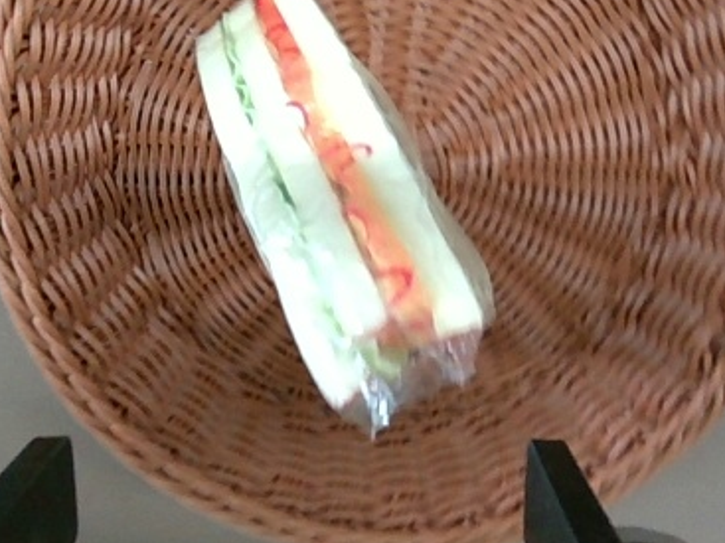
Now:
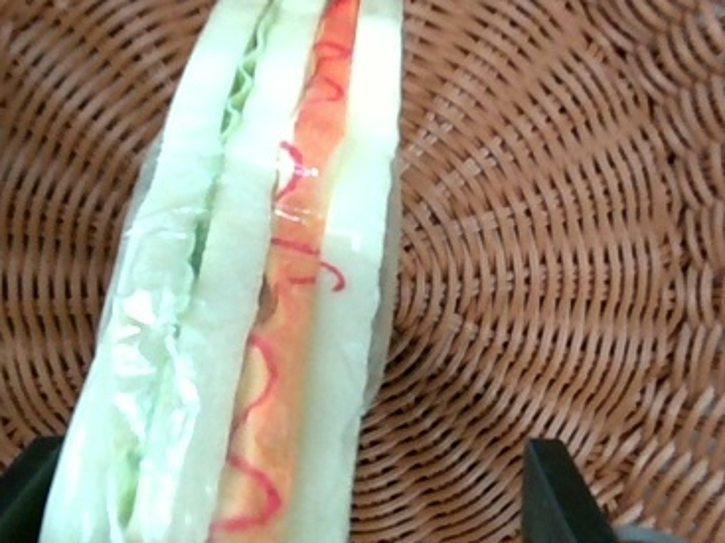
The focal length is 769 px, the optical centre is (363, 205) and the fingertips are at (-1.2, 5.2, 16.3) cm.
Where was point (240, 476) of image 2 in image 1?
[384, 277]
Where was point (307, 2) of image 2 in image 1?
[243, 17]
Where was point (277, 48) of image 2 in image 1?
[246, 56]
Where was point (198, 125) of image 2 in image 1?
[237, 129]
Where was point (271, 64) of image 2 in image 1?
[249, 67]
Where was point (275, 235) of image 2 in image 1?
[318, 154]
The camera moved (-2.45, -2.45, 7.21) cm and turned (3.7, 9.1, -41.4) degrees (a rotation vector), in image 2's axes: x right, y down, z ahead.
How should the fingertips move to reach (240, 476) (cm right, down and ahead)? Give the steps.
Match in image 1: (384, 277)
Lens distortion: small
With the camera's turn undone = (384, 277) rotated by (-3.7, -9.1, 41.4) degrees = (200, 277)
Shift in y = 277 − 476 = -199 px
Pixels from centre = 277 − 205 = 72 px
Depth = (focal length × move down − pixels from centre × move ahead) / shift = (769 × (-2.45) − 72 × 7.21) / (-199) = (-1884.05 − 519.12) / (-199) = -2403.17 / (-199) = 12.1 cm
Right of the camera = (x − centre x) × depth / focal length = (240 − 363) × 12.1 / 769 = -1.9 cm
Down from the camera = (y − centre y) × depth / focal length = (476 − 205) × 12.1 / 769 = 4.3 cm
From the fingertips = (right, down, depth) − fingertips = (-1.9, 4.3, 12.1) − (-1.2, 5.2, 16.3) = (-0.7, -0.9, -4.2) cm
Between the fingers? maybe
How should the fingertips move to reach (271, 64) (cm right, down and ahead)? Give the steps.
Match in image 1: (249, 67)
Lens distortion: small
With the camera's turn undone = (249, 67) rotated by (-3.7, -9.1, 41.4) degrees = (239, 27)
Shift in y = 27 − 64 = -37 px
Pixels from centre = 27 − 205 = -178 px
Depth = (focal length × move down − pixels from centre × move ahead) / shift = (769 × (-2.45) − (-178) × 7.21) / (-37) = (-1884.05 − (-1283.38)) / (-37) = -600.67 / (-37) = 16.2 cm
Right of the camera = (x − centre x) × depth / focal length = (271 − 363) × 16.2 / 769 = -1.9 cm
Down from the camera = (y − centre y) × depth / focal length = (64 − 205) × 16.2 / 769 = -3.0 cm
From the fingertips = (right, down, depth) − fingertips = (-1.9, -3.0, 16.2) − (-1.2, 5.2, 16.3) = (-0.7, -8.2, -0.1) cm
Between the fingers? no
